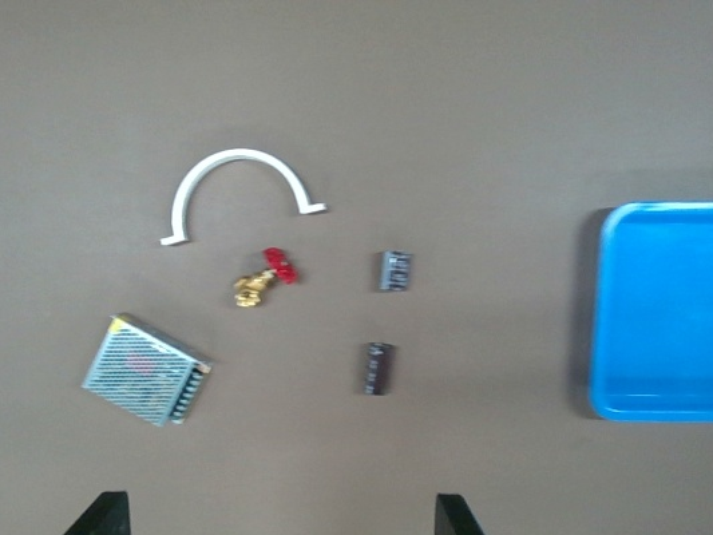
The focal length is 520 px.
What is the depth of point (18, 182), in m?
0.639
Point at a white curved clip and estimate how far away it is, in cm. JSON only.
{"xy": [232, 154], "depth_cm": 61.3}
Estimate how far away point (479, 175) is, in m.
0.627
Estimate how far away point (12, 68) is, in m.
0.620
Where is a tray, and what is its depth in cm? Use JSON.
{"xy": [665, 328], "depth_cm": 64.6}
